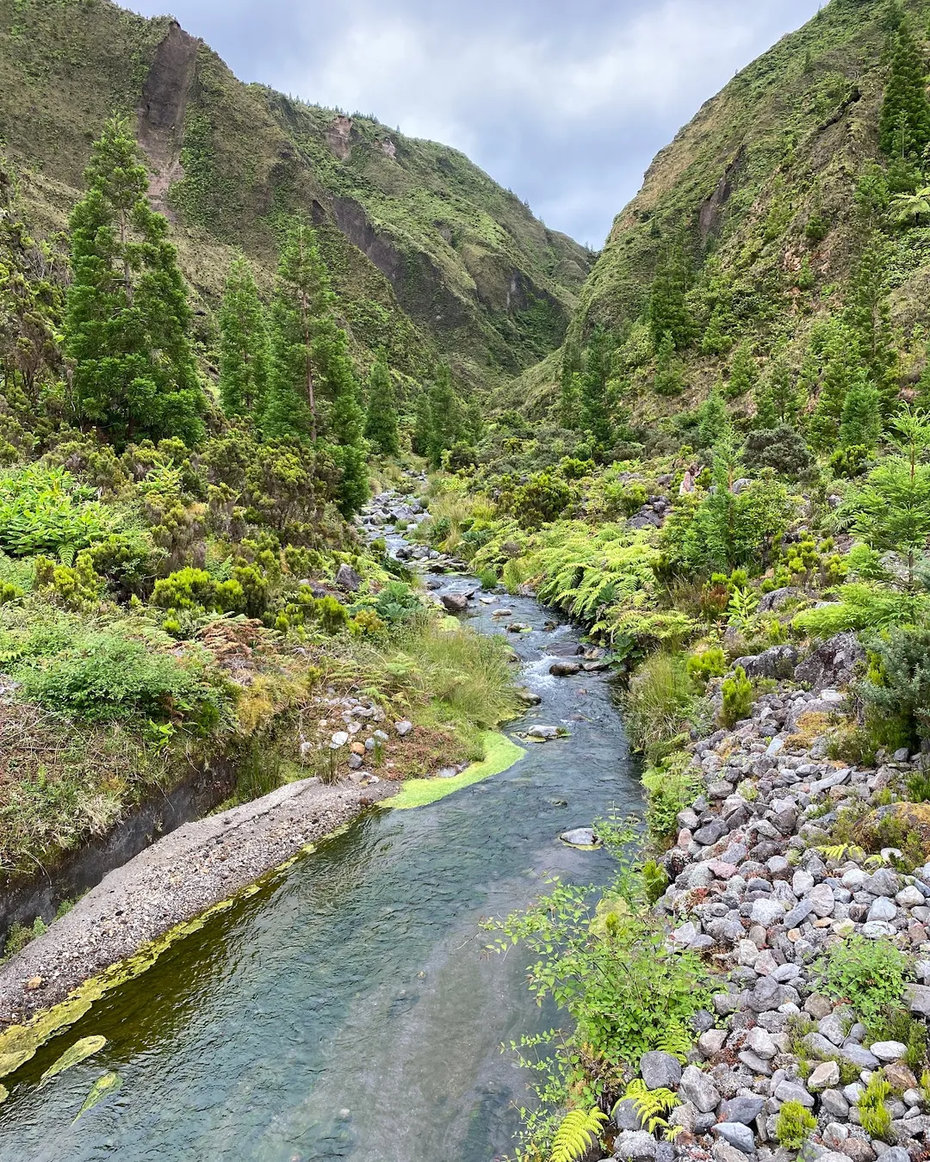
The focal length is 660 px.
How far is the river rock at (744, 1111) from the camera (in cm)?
351.2
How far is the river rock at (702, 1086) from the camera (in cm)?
373.3
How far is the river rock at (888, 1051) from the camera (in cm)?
342.8
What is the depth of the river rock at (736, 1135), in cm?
338.1
